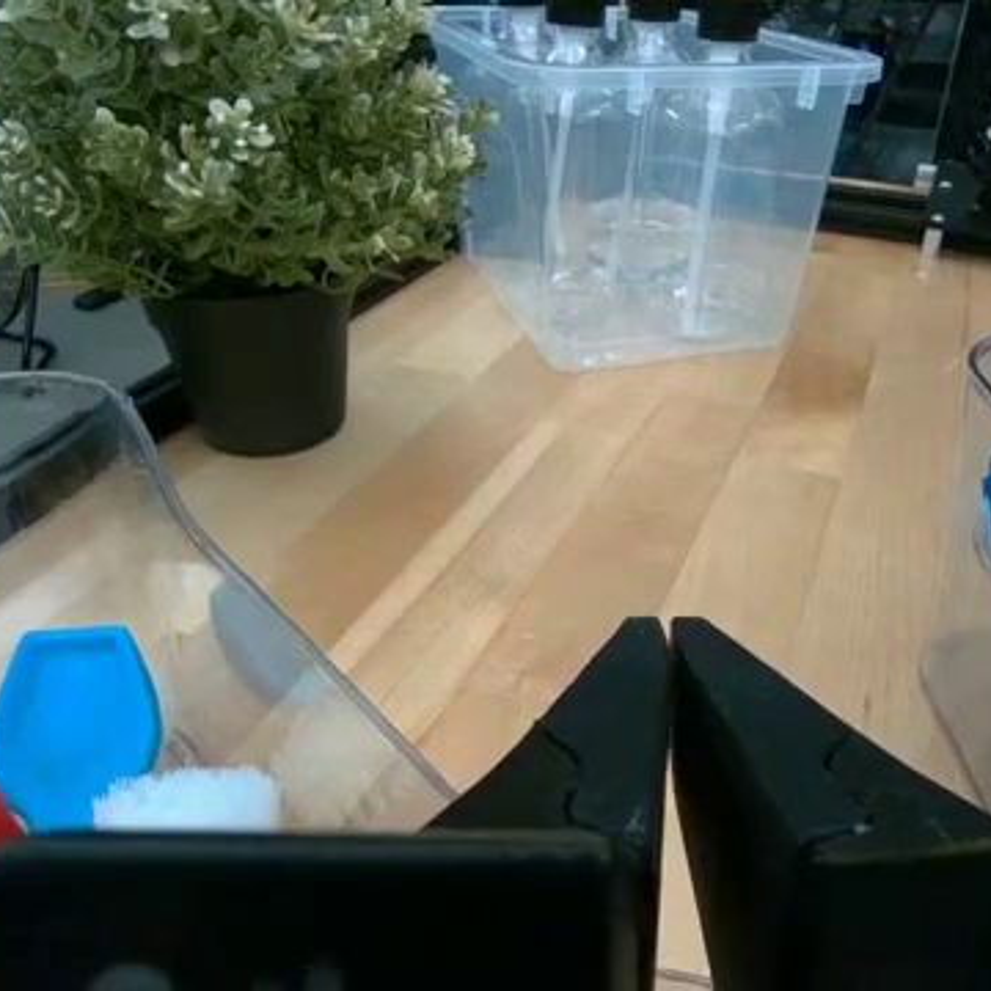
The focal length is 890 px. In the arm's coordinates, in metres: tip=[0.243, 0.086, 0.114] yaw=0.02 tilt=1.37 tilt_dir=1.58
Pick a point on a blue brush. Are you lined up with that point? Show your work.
Blue brush: at (72, 730)
Spot straight below the gripper: below the picture
Gap right in the picture ≈ -0.134 m
Gap up in the picture ≈ 0.075 m
Picture right, in the arm's axes = (cos(yaw), sin(yaw)) = (cos(0.02), sin(0.02)) = (1.000, 0.020)
Picture up, in the arm's axes = (-sin(yaw), cos(yaw)) = (-0.020, 1.000)
Move = gap right × picture right + gap up × picture up = -0.134 × (1.000, 0.020) + 0.075 × (-0.020, 1.000) = (-0.136, 0.072) m
New position = tip + move = (0.243, 0.086) + (-0.136, 0.072) = (0.107, 0.158) m
Distance to move = √((-0.136)² + 0.072²) = 0.154 m
Lined up (within 0.02 m)? 0.154 ≥ 0.02, so no
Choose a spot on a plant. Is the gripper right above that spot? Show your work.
Plant: at (213, 147)
Spot straight below the gripper: below the picture
Gap right in the picture ≈ -0.125 m
Gap up in the picture ≈ 0.206 m
Picture right, in the arm's axes = (cos(yaw), sin(yaw)) = (cos(0.02), sin(0.02)) = (1.000, 0.020)
Picture up, in the arm's axes = (-sin(yaw), cos(yaw)) = (-0.020, 1.000)
Move = gap right × picture right + gap up × picture up = -0.125 × (1.000, 0.020) + 0.206 × (-0.020, 1.000) = (-0.129, 0.203) m
New position = tip + move = (0.243, 0.086) + (-0.129, 0.203) = (0.114, 0.289) m
Distance to move = √((-0.129)² + 0.203²) = 0.241 m
Lined up (within 0.02 m)? 0.241 ≥ 0.02, so no
